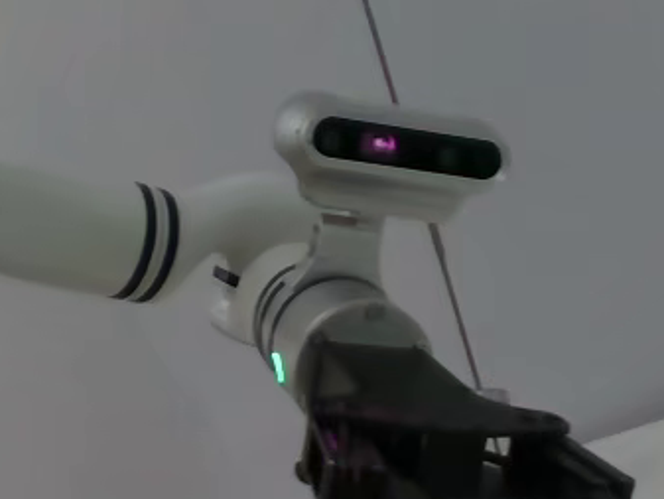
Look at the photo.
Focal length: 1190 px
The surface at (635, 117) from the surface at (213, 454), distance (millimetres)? 350
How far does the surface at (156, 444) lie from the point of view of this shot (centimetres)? 77.5
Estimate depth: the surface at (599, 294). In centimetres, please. 78.6
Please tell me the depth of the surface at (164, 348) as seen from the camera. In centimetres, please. 76.1
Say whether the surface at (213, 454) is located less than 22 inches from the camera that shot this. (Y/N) N
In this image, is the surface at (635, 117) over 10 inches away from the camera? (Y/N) Y
